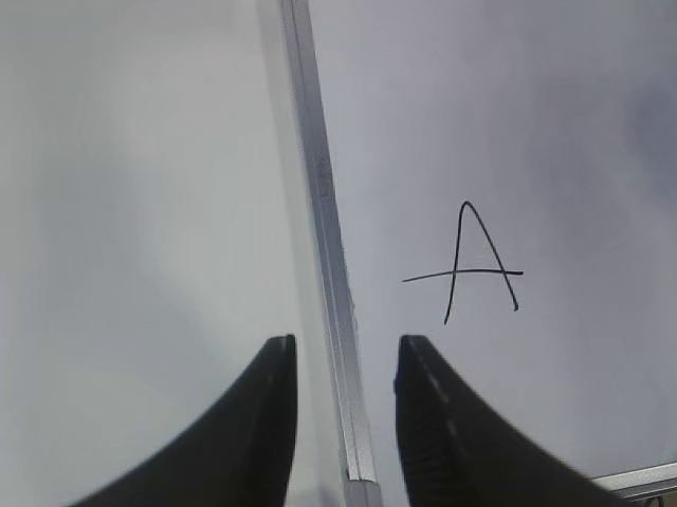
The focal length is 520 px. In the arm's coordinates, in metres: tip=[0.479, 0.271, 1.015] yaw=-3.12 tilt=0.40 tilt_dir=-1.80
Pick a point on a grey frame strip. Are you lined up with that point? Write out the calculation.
Grey frame strip: pixel (363, 491)
Where the gripper would land: (305, 285)
Gap right in the image ≈ 0.042 m
Gap up in the image ≈ -0.144 m
Image right, in the arm's axes = (cos(yaw), sin(yaw)) = (cos(-3.12), sin(-3.12)) = (-1.000, -0.022)
Image up, in the arm's axes = (-sin(yaw), cos(yaw)) = (0.022, -1.000)
Move = gap right · image right + gap up · image up = 0.042 · (-1.000, -0.022) + (-0.144) · (0.022, -1.000) = (-0.045, 0.143) m
New position = tip + move = (0.479, 0.271) + (-0.045, 0.143) = (0.434, 0.414) m
Distance to move = √((-0.045)² + 0.143²) = 0.150 m
Lined up (within 0.02 m)? 0.150 ≥ 0.02, so no
